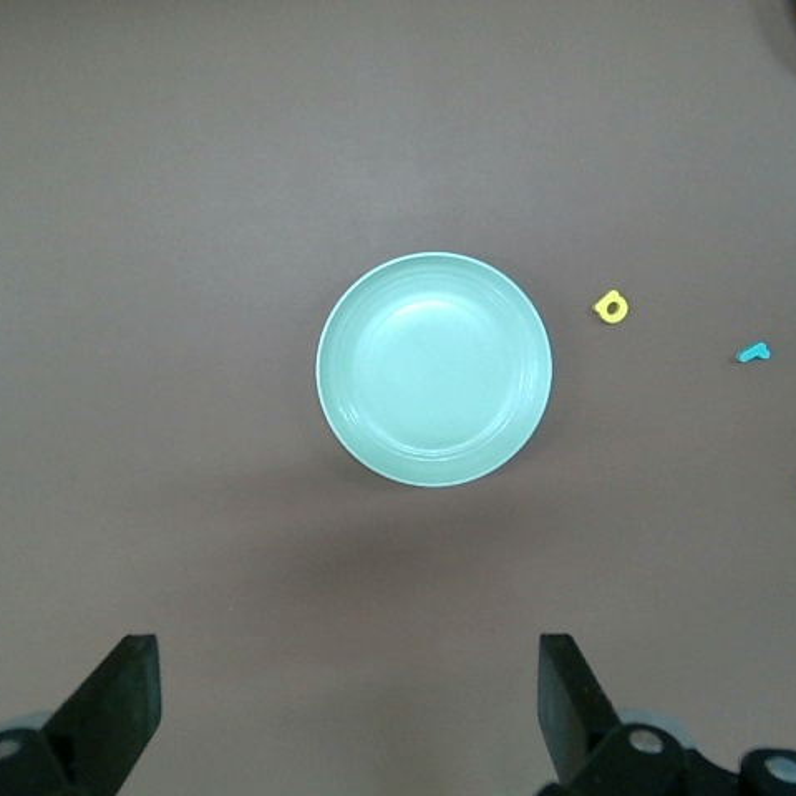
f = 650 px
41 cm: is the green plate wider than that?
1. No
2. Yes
1
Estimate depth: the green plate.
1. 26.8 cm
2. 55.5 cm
2
